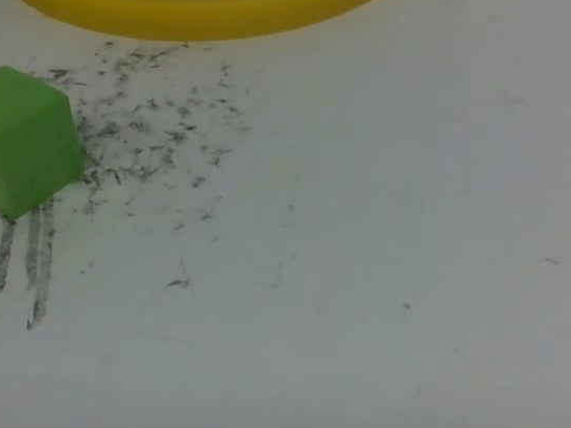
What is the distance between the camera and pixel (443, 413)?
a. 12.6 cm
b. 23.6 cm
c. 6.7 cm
b
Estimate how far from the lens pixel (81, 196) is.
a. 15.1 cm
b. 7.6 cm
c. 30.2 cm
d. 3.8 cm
c
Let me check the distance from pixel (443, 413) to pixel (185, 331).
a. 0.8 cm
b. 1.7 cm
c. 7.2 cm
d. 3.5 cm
c
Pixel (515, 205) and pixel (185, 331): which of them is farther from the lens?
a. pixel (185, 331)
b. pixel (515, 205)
b
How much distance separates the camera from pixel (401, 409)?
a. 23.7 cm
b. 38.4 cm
a
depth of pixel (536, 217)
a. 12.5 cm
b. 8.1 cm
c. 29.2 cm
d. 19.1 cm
c
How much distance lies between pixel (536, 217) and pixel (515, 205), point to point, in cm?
0.8 cm
